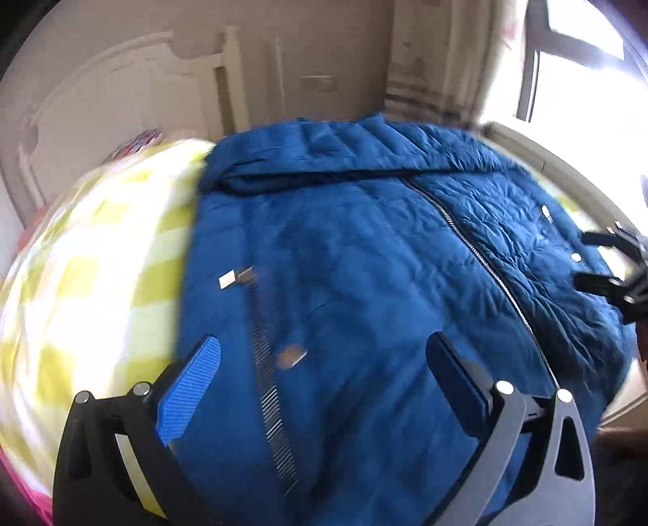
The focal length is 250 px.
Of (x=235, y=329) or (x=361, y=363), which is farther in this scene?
(x=235, y=329)

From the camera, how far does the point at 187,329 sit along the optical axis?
154mm

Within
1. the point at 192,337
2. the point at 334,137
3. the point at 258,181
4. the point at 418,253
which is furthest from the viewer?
the point at 334,137

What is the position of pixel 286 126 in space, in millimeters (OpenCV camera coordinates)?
(-56, -216, 338)

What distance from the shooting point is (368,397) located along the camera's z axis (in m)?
0.117

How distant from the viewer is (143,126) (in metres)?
0.813

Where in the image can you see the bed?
[101,259]

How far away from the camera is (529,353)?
119mm

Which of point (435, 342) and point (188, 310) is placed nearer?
point (435, 342)

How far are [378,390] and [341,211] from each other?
0.160 meters

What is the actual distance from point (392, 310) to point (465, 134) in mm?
411

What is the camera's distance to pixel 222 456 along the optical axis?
0.094m

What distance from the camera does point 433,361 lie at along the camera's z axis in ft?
0.321

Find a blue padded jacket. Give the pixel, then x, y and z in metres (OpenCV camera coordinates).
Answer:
[364, 283], at (0.028, 0.011, 0.168)

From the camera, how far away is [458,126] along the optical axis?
69.0 centimetres

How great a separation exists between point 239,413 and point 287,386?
0.105ft

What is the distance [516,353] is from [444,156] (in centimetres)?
27.7

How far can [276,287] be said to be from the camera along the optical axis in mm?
176

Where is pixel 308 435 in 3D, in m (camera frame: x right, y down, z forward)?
(-0.007, 0.086, 0.107)
